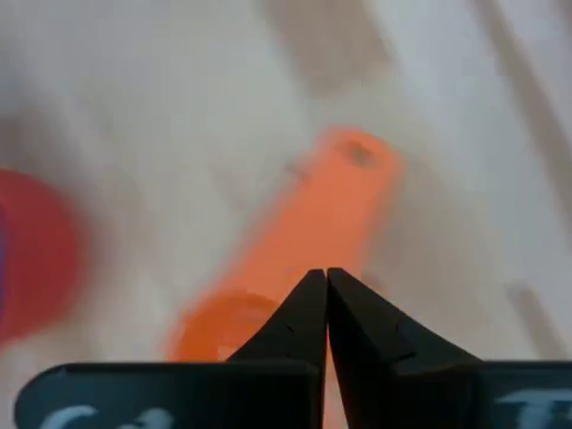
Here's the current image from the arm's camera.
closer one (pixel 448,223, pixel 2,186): Pixel 448,223.
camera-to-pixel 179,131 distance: 17.0 cm.
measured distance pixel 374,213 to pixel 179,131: 9.1 cm.
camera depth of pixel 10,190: 17.2 cm.
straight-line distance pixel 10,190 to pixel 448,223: 18.8 cm.
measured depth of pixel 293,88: 16.0 cm.
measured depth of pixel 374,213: 15.3 cm.
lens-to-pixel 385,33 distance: 15.3 cm.
